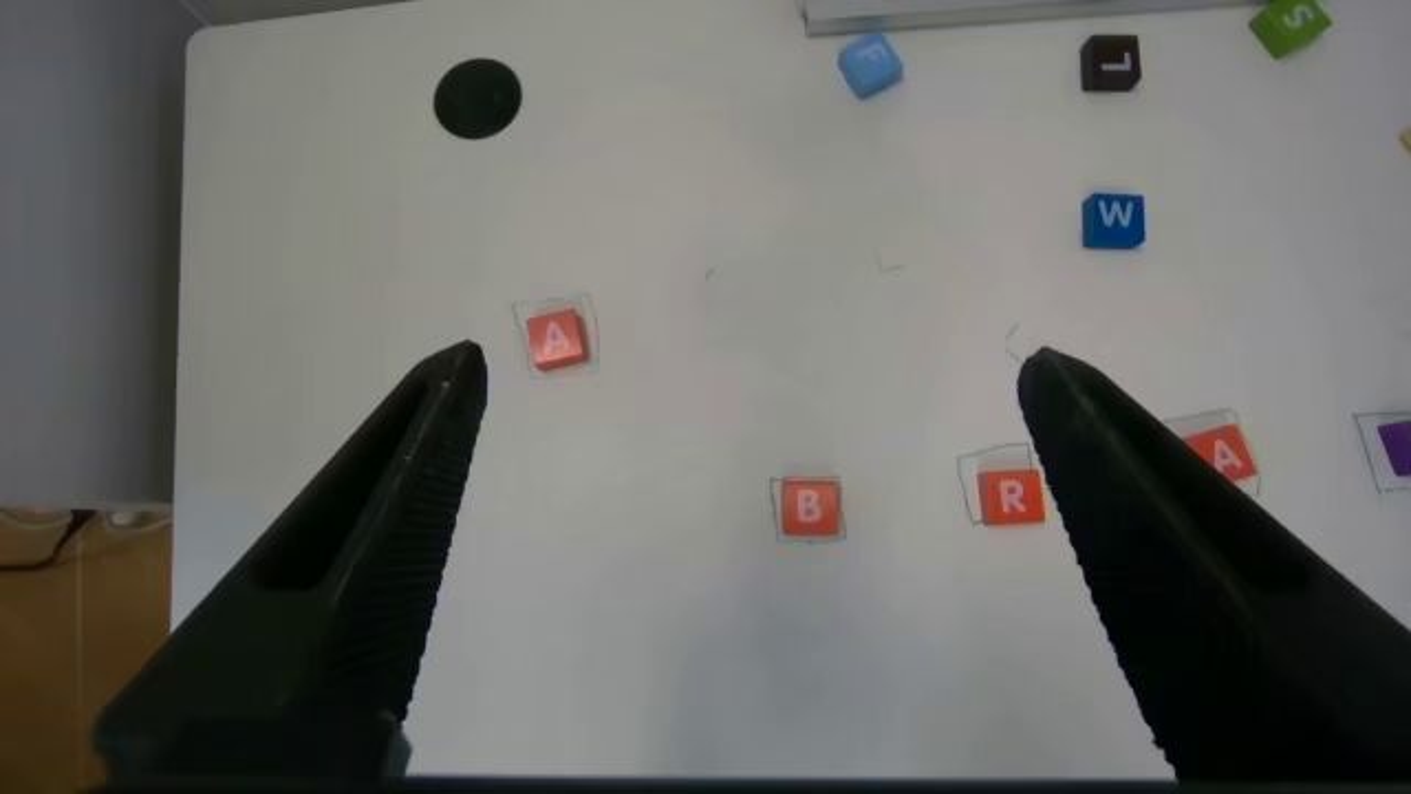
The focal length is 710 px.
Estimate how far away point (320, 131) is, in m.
0.469
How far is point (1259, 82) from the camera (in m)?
0.446
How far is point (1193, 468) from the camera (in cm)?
8.9
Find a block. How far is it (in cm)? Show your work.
Location: (869, 62)
Opposite edges: (845, 77), (894, 52)
Apparent span = sqrt((894 - 845)^2 + (77 - 52)^2) = 55 px
Actual span ≈ 3.3 cm
Distance from the camera = focal length * actual span / apparent span = 710 * 3.3 / 55 = 42.6 cm
